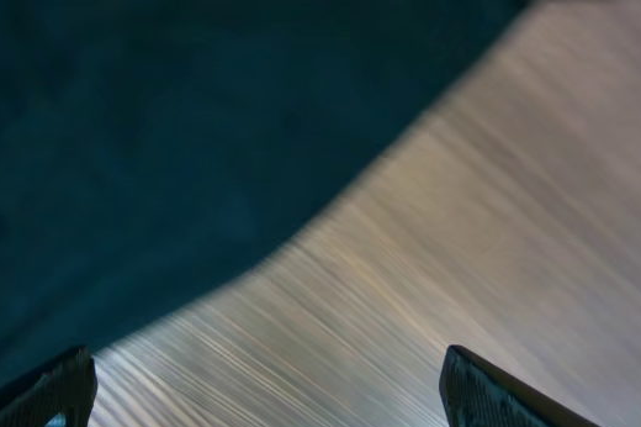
how far till the fingertips are even with the black fabric at (121,137) -> About 16.0 cm
The gripper should point straight at the black fabric at (121,137). How far must it move in each in-plane direction? -> Left by 8.7 cm; up by 1.4 cm
